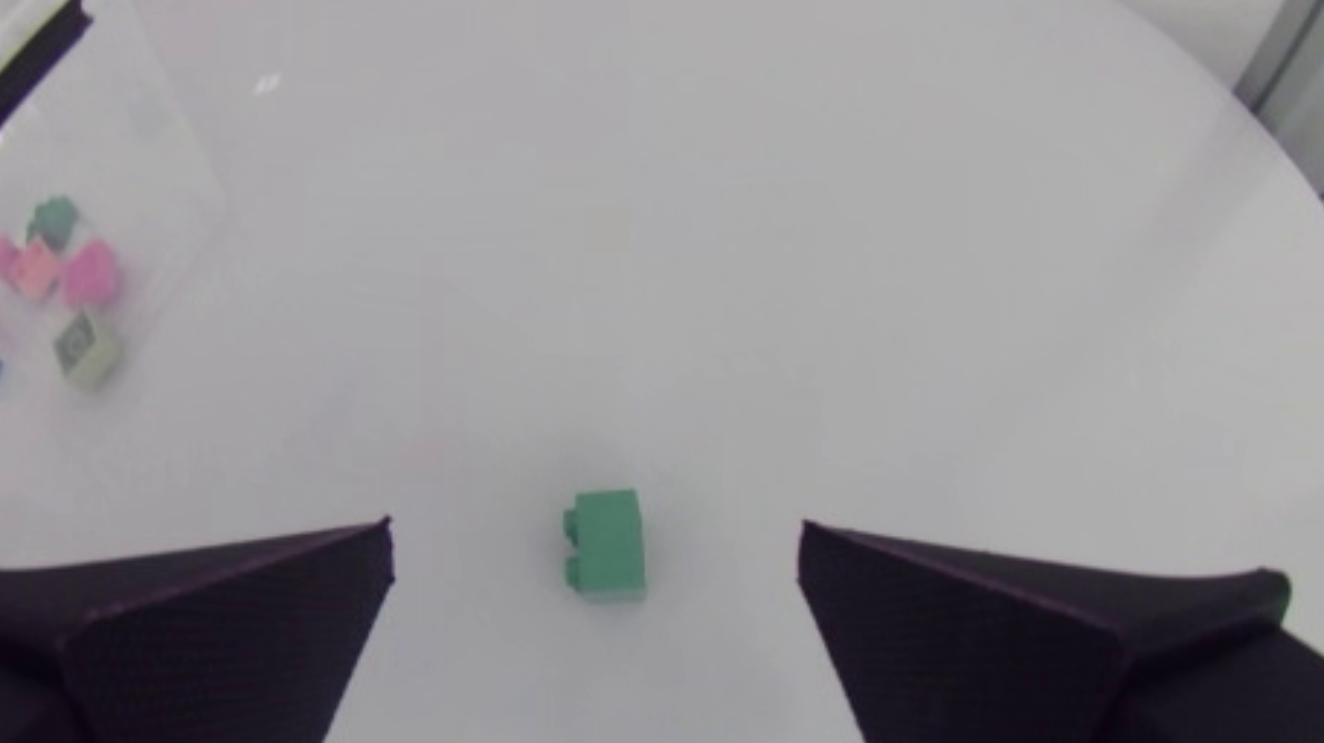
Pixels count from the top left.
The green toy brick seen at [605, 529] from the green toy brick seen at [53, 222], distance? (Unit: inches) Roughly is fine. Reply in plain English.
The direct distance between the green toy brick seen at [605, 529] and the green toy brick seen at [53, 222] works out to 10 in.
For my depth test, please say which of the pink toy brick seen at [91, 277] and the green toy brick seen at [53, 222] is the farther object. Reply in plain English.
Seen from the camera, of the pink toy brick seen at [91, 277] and the green toy brick seen at [53, 222] the further one is the pink toy brick.
